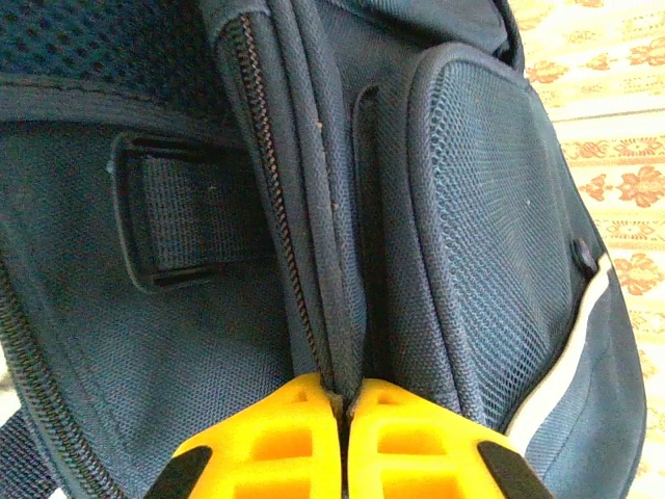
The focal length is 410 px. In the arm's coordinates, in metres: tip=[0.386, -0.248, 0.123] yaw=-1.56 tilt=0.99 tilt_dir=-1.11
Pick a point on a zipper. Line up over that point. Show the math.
Zipper: pixel (26, 361)
Spot straight below the gripper: (222, 360)
Gap right in the image ≈ -0.045 m
Gap up in the image ≈ 0.010 m
Image right, in the arm's axes = (cos(yaw), sin(yaw)) = (cos(-1.56), sin(-1.56)) = (0.011, -1.000)
Image up, in the arm's axes = (-sin(yaw), cos(yaw)) = (1.000, 0.011)
Move = gap right × image right + gap up × image up = -0.045 × (0.011, -1.000) + 0.010 × (1.000, 0.011) = (0.010, 0.045) m
New position = tip + move = (0.386, -0.248) + (0.010, 0.045) = (0.396, -0.203) m
Length of the move = √(0.010² + 0.045²) = 0.046 m
Lined up to begin with (within 0.02 m)? 0.046 ≥ 0.02, so no
